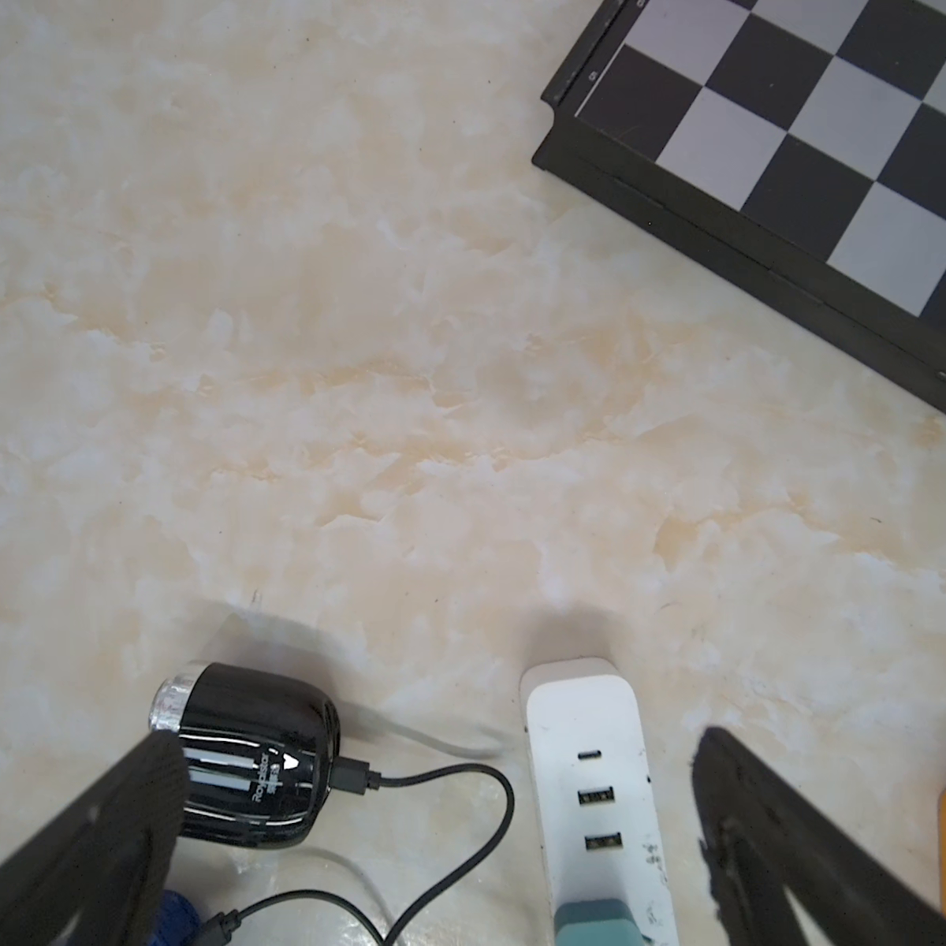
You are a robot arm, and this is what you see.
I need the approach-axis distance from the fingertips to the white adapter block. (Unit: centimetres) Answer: 5.0 cm.
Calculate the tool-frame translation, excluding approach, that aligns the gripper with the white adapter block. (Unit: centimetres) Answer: Right 5.5 cm, down 9.9 cm.
